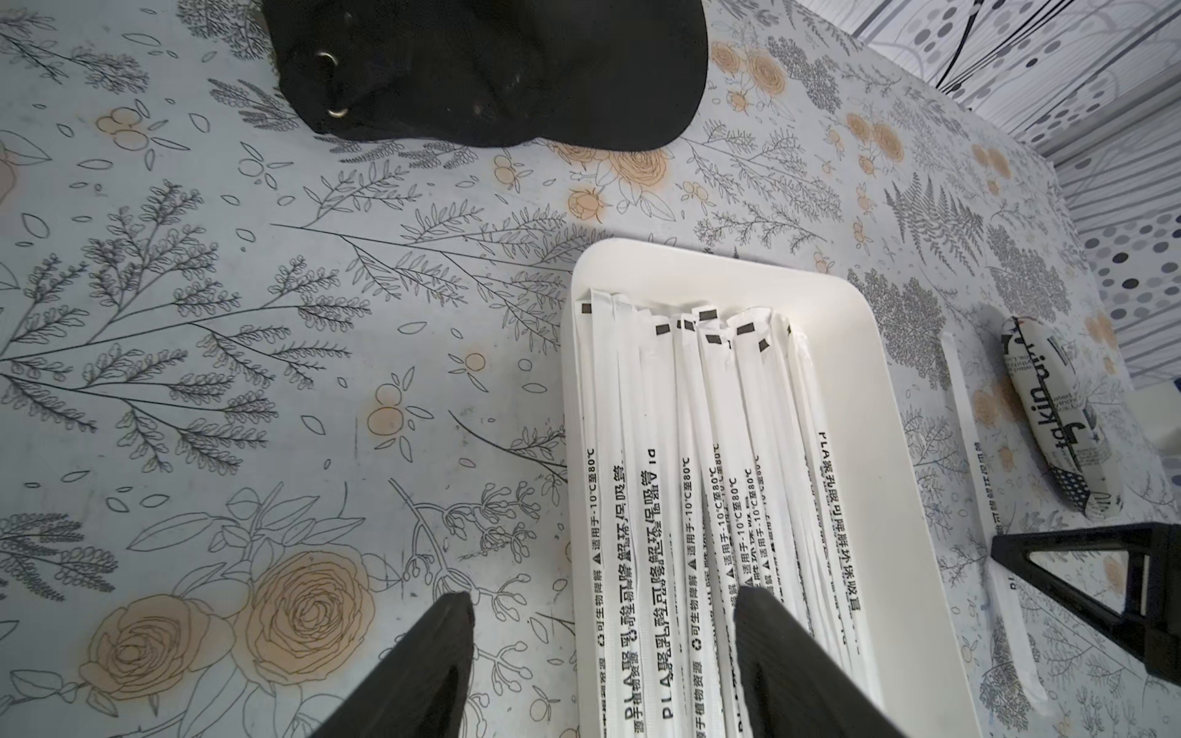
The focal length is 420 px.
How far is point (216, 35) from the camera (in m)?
0.175
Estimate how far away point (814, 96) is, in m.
0.351
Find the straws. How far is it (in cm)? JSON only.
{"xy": [645, 446], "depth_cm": 19.6}
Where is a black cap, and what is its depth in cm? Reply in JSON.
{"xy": [485, 70], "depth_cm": 18.8}
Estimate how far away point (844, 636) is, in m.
0.212
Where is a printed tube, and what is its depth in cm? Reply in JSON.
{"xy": [1047, 415], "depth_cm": 32.6}
